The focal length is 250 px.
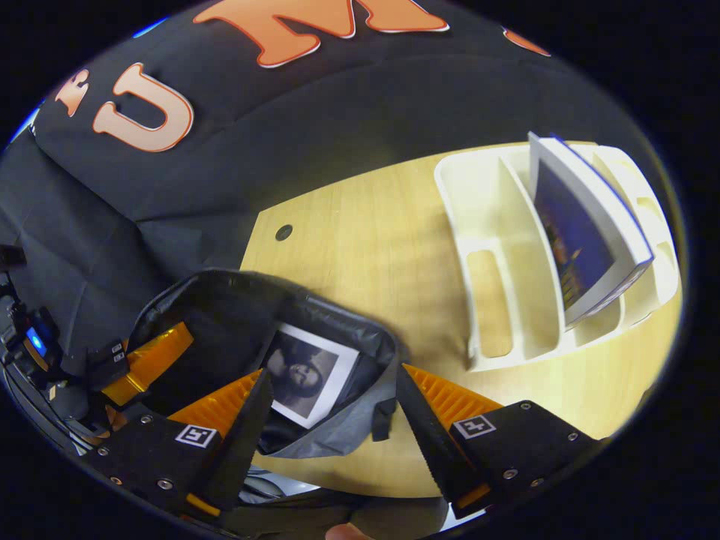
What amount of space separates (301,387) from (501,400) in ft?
0.959

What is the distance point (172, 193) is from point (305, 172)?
42.8 cm

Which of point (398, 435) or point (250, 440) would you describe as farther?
point (398, 435)

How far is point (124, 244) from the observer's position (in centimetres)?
53.9

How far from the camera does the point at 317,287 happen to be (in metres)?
0.471

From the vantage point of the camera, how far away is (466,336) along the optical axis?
0.309m

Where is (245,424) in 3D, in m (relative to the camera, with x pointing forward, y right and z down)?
(0.078, -0.048, 0.079)

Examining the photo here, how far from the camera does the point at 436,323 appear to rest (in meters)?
0.339

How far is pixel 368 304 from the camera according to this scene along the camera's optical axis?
1.332ft

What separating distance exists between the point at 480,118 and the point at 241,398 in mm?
633

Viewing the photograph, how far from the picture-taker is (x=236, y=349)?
12.51 inches

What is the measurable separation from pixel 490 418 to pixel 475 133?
1.974 feet

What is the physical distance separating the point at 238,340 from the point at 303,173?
1.576 feet

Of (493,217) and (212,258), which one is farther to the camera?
(212,258)

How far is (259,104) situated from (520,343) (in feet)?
2.095

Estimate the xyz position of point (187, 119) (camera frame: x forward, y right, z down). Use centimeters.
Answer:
(32.1, -35.1, -38.2)

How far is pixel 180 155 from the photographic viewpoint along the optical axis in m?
0.416

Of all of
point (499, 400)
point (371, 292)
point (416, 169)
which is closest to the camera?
point (499, 400)

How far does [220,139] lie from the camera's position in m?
0.408

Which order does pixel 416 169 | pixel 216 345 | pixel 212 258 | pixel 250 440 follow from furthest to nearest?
pixel 212 258
pixel 416 169
pixel 216 345
pixel 250 440

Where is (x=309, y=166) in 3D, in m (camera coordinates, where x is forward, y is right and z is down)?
(0.543, -0.117, -0.296)

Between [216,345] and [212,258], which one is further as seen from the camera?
[212,258]

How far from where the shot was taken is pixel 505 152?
0.687 feet
